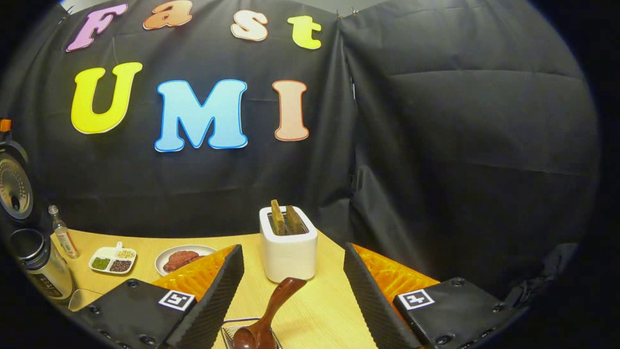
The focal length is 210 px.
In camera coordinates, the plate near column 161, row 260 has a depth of 402 millimetres.
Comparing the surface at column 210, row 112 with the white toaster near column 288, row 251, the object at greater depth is the surface at column 210, row 112.
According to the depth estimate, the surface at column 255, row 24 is 709 millimetres from the camera.
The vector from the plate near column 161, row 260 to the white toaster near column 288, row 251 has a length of 366 millimetres.
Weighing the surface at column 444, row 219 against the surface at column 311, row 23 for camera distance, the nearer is the surface at column 444, row 219.
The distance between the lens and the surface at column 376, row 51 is 789 millimetres.
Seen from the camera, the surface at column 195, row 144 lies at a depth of 663 millimetres.
